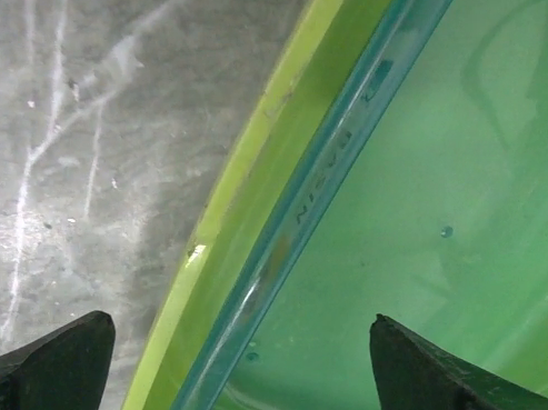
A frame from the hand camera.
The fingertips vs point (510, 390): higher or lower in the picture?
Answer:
higher
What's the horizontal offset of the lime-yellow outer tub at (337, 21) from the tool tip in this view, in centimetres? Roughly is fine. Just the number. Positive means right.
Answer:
+3
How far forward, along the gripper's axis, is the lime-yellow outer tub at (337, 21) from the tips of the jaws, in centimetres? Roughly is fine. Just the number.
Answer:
7
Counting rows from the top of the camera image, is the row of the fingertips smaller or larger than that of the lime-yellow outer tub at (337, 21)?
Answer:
larger
